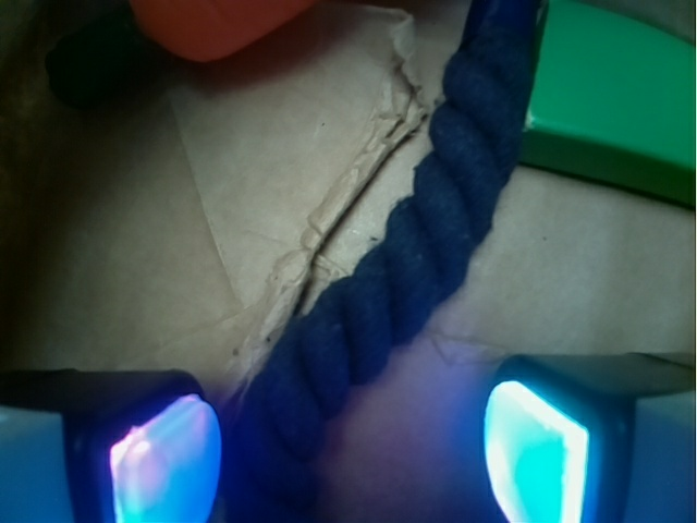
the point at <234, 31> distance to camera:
7 cm
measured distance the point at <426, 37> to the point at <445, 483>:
9 cm
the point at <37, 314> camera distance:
9 cm
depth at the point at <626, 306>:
7 cm
